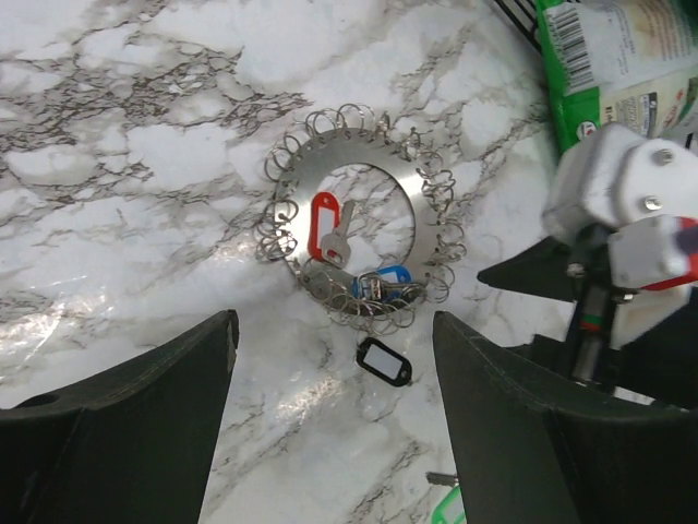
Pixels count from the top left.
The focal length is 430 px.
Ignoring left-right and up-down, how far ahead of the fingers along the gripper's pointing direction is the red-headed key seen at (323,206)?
143 mm.

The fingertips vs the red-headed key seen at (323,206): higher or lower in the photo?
Lower.

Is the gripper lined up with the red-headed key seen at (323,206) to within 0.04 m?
Nope.

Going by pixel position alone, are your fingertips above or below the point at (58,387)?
Above.

